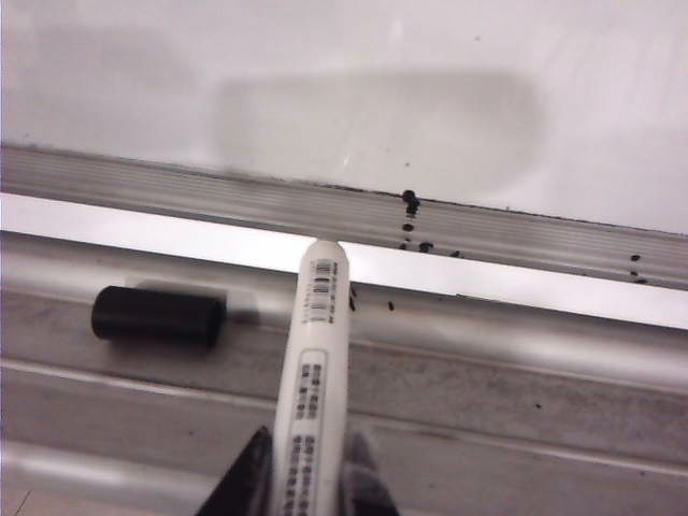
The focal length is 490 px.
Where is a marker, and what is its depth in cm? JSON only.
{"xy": [313, 366], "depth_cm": 10.7}
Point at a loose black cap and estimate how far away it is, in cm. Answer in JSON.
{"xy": [159, 315], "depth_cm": 13.5}
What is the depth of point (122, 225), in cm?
14.9
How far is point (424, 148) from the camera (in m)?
0.122
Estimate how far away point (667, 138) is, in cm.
11.2
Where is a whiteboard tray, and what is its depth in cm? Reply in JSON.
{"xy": [484, 376], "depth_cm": 13.9}
